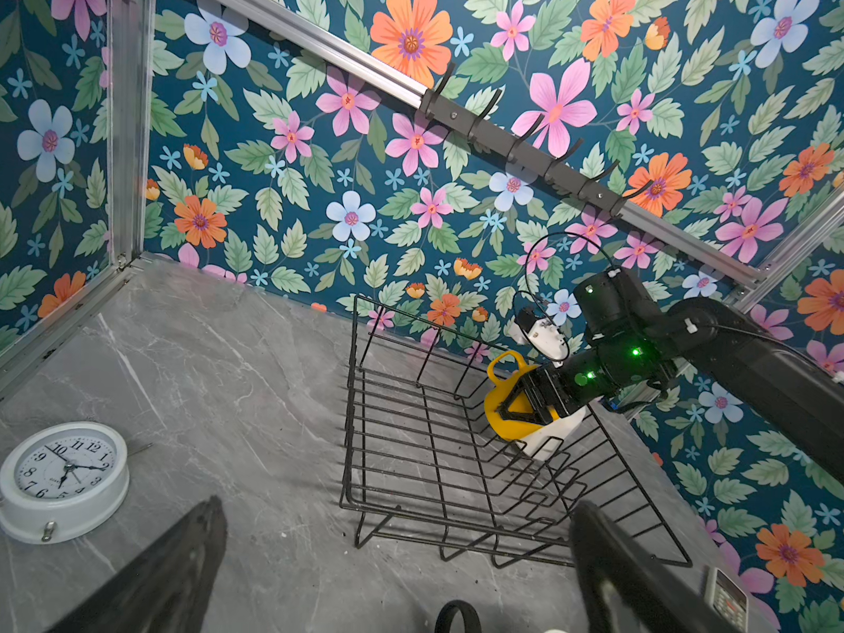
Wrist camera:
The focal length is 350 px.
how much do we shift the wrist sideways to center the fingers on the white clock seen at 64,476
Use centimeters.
The lateral offset of the white clock seen at 64,476 from the gripper fingertips is 28.0 cm left.
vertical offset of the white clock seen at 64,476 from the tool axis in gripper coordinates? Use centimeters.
The TCP, moving up or down in the end effector's frame to center on the white clock seen at 64,476, needs to go 15.8 cm down.
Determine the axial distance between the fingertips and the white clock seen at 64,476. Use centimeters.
Moving straight along its axis, the tool tip reaches the level of the white clock seen at 64,476 after 15.6 cm.
